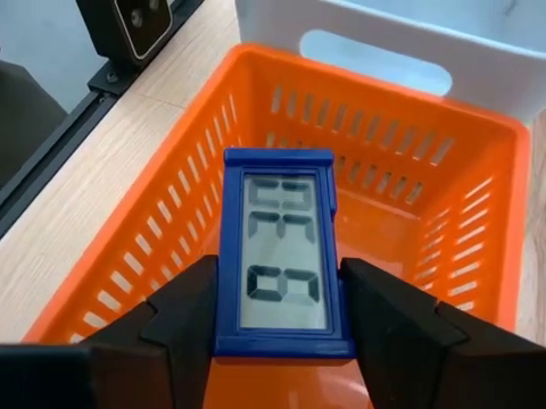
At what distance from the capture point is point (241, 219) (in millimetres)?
100

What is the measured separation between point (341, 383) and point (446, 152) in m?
0.096

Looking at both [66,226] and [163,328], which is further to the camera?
[66,226]

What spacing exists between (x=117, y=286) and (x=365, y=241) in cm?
10.7

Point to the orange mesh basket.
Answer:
[394, 170]

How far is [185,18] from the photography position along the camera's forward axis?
24.3 centimetres

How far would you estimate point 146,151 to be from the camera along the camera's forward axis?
188 mm

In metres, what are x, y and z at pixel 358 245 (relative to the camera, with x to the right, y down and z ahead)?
(0.038, 0.019, 0.169)

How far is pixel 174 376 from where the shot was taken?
2.38 inches

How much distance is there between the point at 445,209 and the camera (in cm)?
15.8

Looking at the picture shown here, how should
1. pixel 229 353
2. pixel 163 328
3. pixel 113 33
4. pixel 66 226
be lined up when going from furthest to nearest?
1. pixel 113 33
2. pixel 66 226
3. pixel 229 353
4. pixel 163 328

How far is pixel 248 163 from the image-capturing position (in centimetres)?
10.8

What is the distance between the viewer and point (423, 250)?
162 millimetres

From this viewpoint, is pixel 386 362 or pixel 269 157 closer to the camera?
pixel 386 362

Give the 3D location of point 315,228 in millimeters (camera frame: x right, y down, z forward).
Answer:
(11, 7, 101)

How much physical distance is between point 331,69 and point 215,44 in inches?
4.75

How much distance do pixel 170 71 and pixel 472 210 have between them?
178mm

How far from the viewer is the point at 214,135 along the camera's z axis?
14.5 centimetres

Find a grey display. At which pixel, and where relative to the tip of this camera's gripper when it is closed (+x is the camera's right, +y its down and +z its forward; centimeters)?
(281, 264), offset (0.1, -0.3, -1.4)
